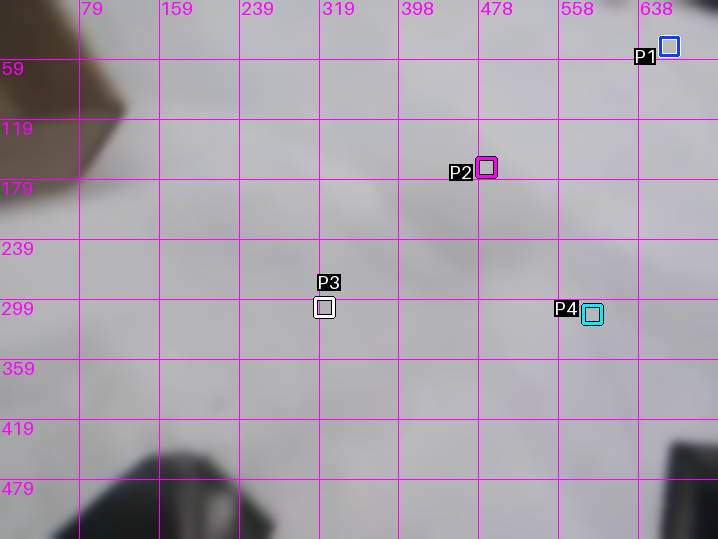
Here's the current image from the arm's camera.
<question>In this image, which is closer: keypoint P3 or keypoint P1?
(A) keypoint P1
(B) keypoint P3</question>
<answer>(B)</answer>
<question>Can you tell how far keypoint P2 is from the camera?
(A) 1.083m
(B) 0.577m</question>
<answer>(B)</answer>
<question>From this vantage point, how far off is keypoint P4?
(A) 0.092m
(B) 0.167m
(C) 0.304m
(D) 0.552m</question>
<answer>(D)</answer>
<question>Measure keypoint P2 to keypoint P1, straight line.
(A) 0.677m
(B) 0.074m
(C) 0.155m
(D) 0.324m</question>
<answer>(C)</answer>
